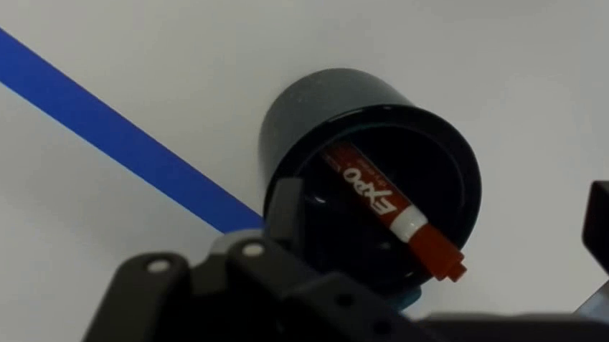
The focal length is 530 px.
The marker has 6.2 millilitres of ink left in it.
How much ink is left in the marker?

6.2 millilitres

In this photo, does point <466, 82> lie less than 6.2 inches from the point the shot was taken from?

No.

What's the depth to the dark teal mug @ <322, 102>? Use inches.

The dark teal mug @ <322, 102> sits about 9.8 inches away.

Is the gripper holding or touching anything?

A gripper finger overlaps the rim of the dark cup in view, but I can't tell for sure whether it is touching or holding it.

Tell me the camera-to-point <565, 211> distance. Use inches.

Point <565, 211> sits about 14.8 inches away.

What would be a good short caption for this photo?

Gripper above a cup with a marker inside

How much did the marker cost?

The photo doesn't show what the marker cost, so I can't tell.

